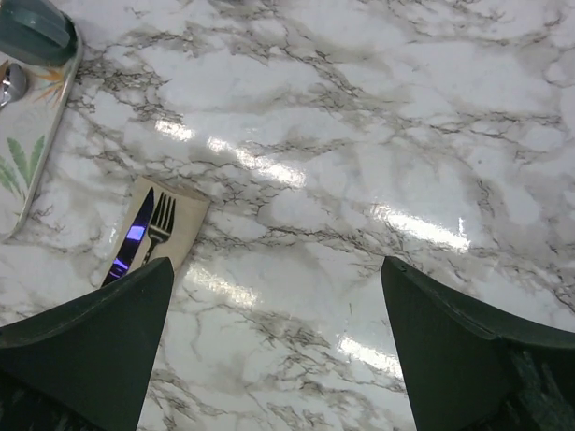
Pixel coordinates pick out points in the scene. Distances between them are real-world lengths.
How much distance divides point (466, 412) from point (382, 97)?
0.365 meters

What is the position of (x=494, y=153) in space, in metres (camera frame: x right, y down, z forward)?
(0.213, -0.064, 0.374)

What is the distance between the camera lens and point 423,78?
15.26 inches

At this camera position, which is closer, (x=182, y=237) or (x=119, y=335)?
(x=119, y=335)

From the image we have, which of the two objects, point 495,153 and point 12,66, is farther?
point 12,66

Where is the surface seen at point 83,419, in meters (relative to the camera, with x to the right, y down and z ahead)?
(-0.048, 0.048, 0.086)

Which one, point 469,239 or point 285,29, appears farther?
point 285,29

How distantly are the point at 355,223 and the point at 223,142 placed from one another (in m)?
0.178

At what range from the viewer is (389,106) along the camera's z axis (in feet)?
1.293

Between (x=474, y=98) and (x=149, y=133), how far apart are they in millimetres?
370

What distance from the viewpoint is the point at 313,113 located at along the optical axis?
1.343 feet

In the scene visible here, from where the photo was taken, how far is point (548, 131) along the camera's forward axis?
0.364 meters

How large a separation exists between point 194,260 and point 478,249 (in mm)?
314

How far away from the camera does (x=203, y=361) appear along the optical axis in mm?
432

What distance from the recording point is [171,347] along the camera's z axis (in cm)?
43.9

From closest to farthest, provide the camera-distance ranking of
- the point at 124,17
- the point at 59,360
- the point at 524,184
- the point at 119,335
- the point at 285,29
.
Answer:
the point at 59,360
the point at 119,335
the point at 524,184
the point at 285,29
the point at 124,17

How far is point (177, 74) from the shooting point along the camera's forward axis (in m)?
0.441

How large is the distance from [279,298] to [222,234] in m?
0.099

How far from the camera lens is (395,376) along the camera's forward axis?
0.390 m

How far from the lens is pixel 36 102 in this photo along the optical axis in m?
0.471

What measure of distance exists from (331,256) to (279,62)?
0.746 feet

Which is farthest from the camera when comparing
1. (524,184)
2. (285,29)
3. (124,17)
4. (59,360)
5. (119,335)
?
(124,17)

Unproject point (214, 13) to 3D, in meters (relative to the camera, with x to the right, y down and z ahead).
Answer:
(-0.086, -0.239, 0.432)
